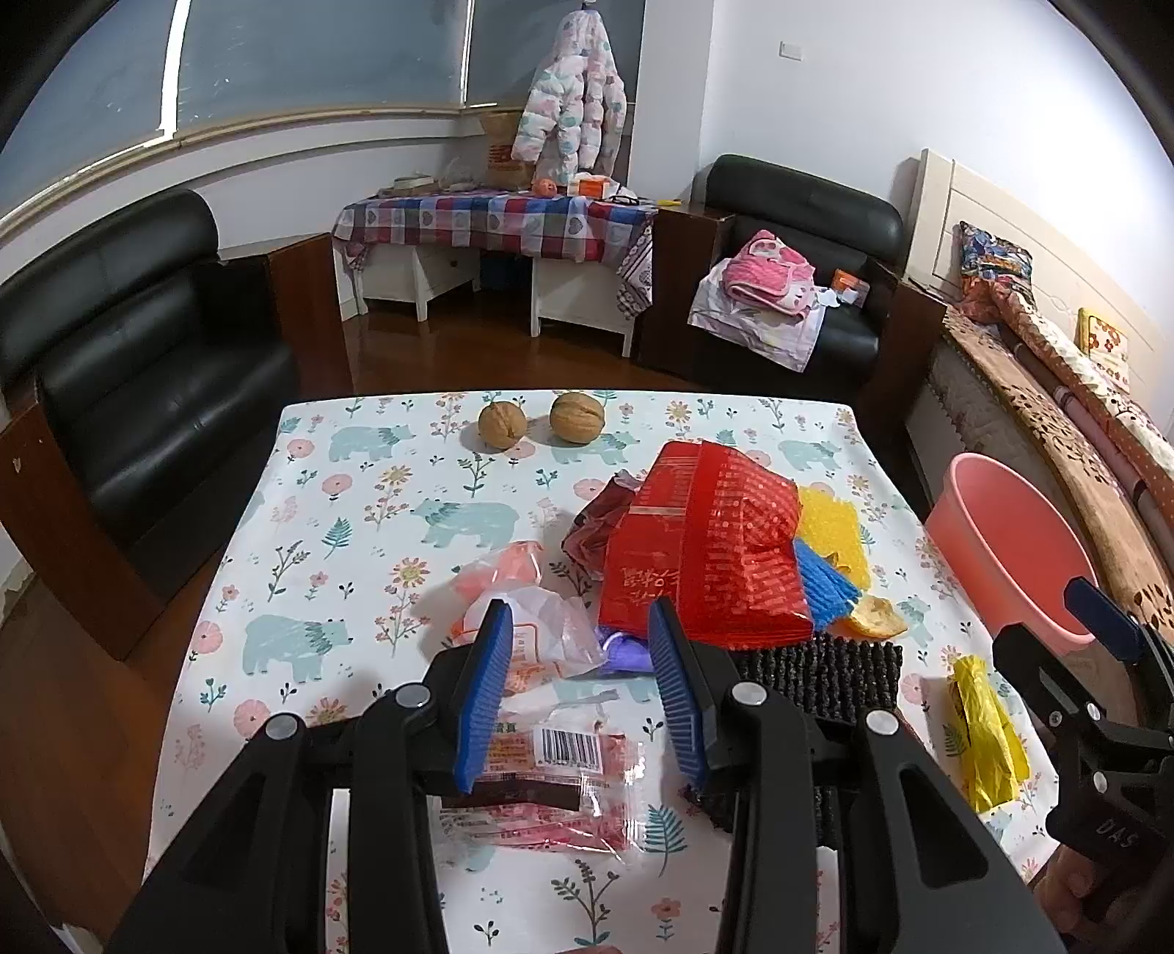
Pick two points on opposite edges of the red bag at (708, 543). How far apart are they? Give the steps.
Physical size: about 8.3 cm
Opposite edges: (613, 531), (794, 555)
Size in pixels = sqrt((794 - 613)^2 + (555 - 531)^2) = 183 px
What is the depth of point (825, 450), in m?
0.353
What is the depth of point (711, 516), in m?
0.179
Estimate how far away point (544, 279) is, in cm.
143.7
